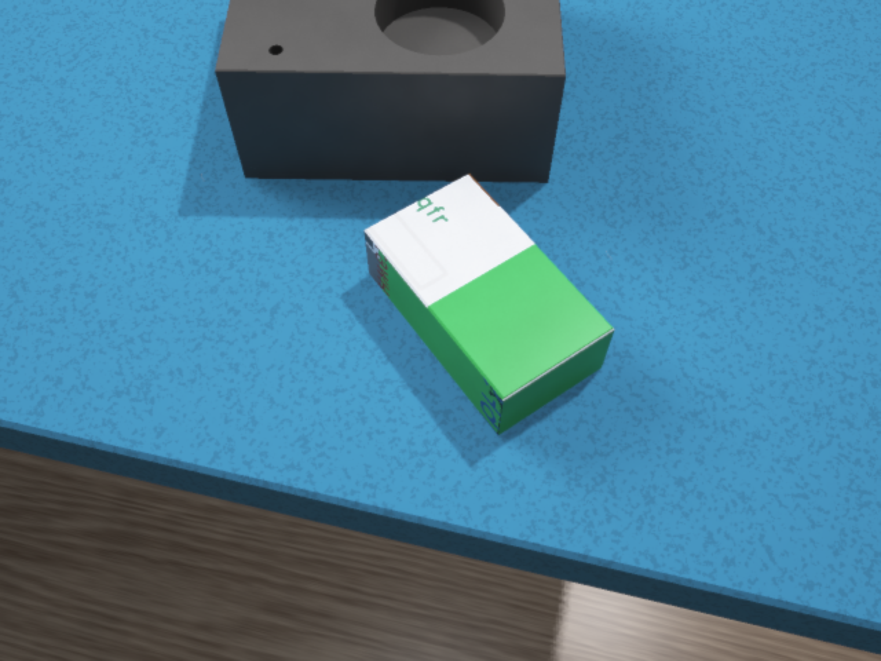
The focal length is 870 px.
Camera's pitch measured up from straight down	31 degrees
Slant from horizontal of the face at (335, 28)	0 degrees
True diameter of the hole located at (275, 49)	0.6cm
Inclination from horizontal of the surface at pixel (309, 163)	90 degrees
